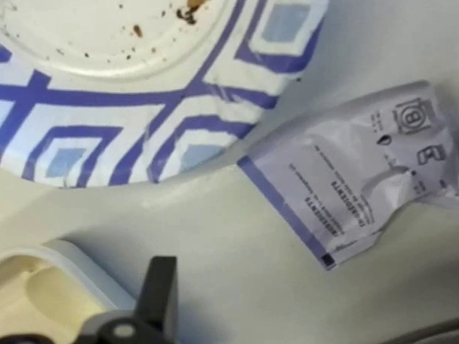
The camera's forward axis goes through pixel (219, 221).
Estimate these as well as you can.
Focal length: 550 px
Estimate the camera-relative 3D coordinates of the purple packet. Units: mm. Axes: x right, y down, z forward. (55, -22, 208)
